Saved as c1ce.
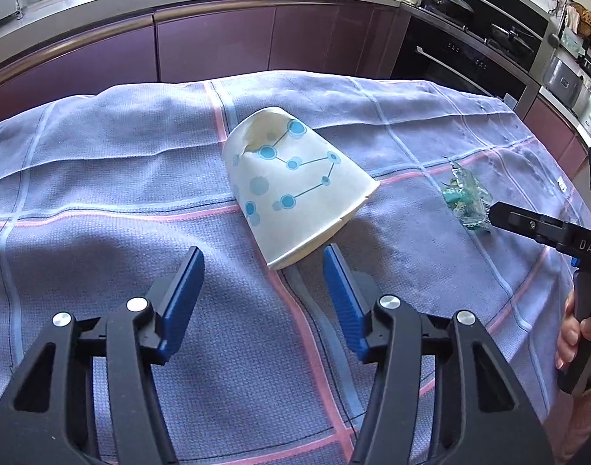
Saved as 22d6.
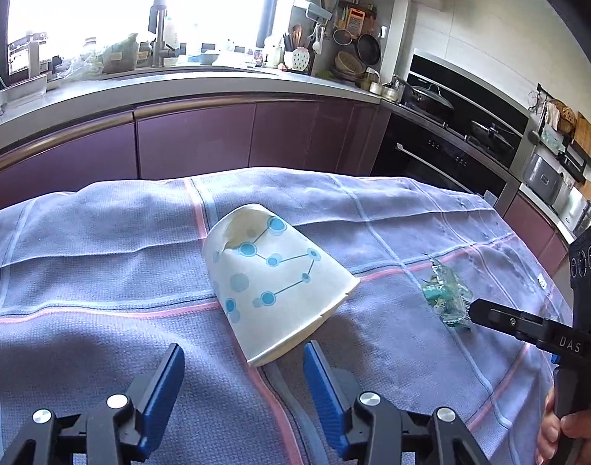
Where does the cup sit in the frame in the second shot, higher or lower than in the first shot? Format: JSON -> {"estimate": "lower"}
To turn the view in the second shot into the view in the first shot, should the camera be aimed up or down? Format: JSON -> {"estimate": "down"}
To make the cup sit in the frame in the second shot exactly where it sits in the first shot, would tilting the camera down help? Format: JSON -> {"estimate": "yes"}
